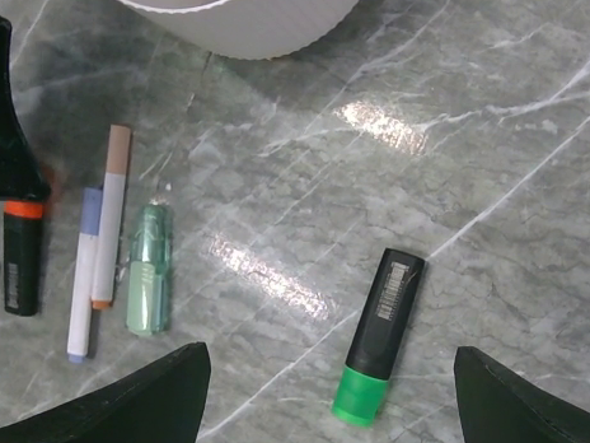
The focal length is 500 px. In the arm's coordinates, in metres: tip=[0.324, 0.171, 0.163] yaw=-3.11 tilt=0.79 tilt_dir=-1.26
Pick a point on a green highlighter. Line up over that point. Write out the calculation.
Green highlighter: pixel (382, 335)
Where the gripper would land: (406, 298)
Offset right in the picture ≈ -0.014 m
Offset up in the picture ≈ -0.022 m
Picture right, in the arm's axes = (cos(yaw), sin(yaw)) = (cos(-3.11), sin(-3.11)) = (-1.000, -0.032)
Picture up, in the arm's axes = (-sin(yaw), cos(yaw)) = (0.032, -1.000)
Move = offset right · picture right + offset up · picture up = -0.014 · (-1.000, -0.032) + (-0.022) · (0.032, -1.000) = (0.013, 0.022) m
Goal = tip + move = (0.324, 0.171) + (0.013, 0.022) = (0.337, 0.193) m
Length of the move = √(0.013² + 0.022²) = 0.026 m
Lined up to begin with (within 0.02 m)? 0.026 ≥ 0.02, so no
